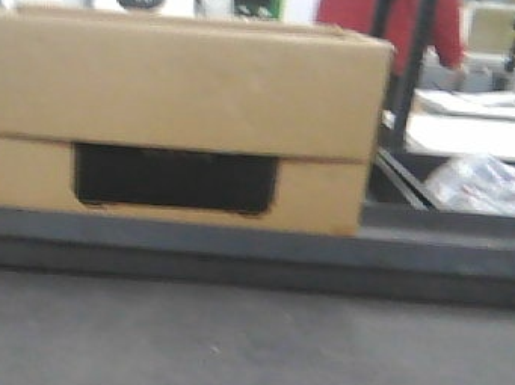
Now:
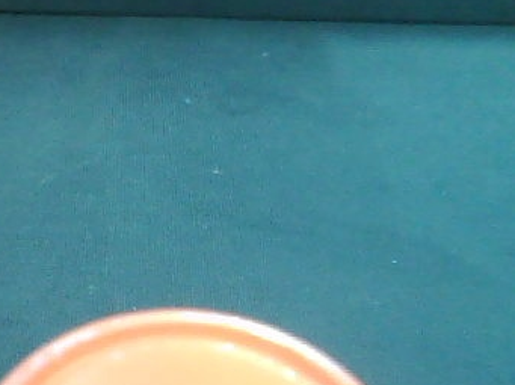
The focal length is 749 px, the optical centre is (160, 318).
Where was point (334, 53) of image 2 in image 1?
[354, 321]
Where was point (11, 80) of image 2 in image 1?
[48, 324]
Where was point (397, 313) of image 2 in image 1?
out of view
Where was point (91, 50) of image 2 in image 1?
[125, 304]
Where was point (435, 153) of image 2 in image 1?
out of view
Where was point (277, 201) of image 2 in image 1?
out of view
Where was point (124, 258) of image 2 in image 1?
out of view
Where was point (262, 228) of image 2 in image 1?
out of view
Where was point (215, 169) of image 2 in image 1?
out of view
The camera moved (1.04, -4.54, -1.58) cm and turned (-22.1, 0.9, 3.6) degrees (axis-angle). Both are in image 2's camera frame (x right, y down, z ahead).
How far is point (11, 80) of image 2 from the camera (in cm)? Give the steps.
In image 1: (48, 324)
Lens distortion: small
With the camera's turn undone = (48, 324) rotated by (22.1, -0.9, -3.6) degrees = (18, 29)
Parallax in y = 29 - 80 = -51 px
Pixels from centre = 29 - 318 = -289 px
Depth = (focal length × move down - pixels from centre × move ahead) / parallax = (749 × (-4.54) - (-289) × (-1.58)) / (-51) = (-3400.46 - 456.62) / (-51) = -3857.08 / (-51) = 75.6 cm
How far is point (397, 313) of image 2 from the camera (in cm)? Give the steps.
In image 1: out of view, so can't triangulate
Depth by eye ≈ 53.9 cm
